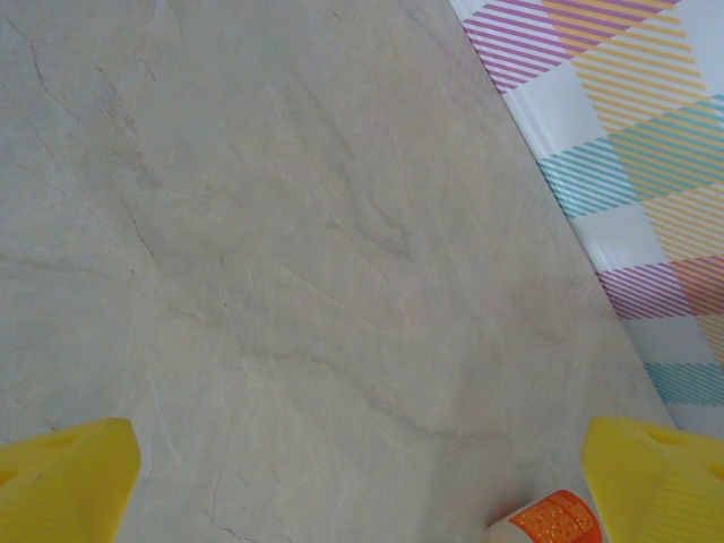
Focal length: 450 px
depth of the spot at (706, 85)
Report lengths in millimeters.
383 millimeters
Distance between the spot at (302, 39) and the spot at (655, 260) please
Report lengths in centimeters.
46.4 centimeters
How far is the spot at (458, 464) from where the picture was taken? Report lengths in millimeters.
377 millimeters
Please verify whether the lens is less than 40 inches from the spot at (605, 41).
Yes
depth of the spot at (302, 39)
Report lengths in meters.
0.337 meters
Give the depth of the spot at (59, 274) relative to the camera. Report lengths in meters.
0.226 meters
